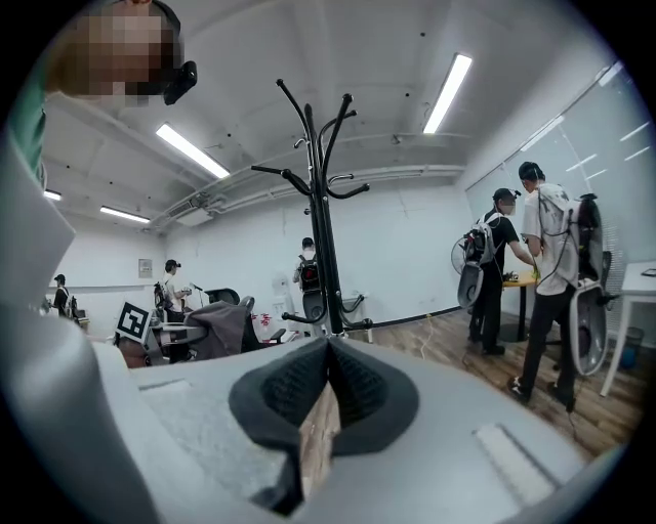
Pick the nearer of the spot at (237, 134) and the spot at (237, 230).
the spot at (237, 134)
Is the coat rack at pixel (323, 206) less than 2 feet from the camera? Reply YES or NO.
YES
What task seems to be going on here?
The gripper is pointed toward a bare coat rack, but the exact task isn't clear from this photo.
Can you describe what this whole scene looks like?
A wide fisheye view shows a white-walled room with a wooden-look floor and long ceiling lights. A black coat rack stands in the middle, and several people wearing dark caps and backpack-like gear are spread around the room. Part of a person with a blurred face is close to the camera at the upper left.
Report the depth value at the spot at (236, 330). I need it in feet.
1.0 feet
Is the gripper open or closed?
It looks closed, with the tips of its two black fingers meeting.
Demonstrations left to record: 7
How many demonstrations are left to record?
7 demonstrations
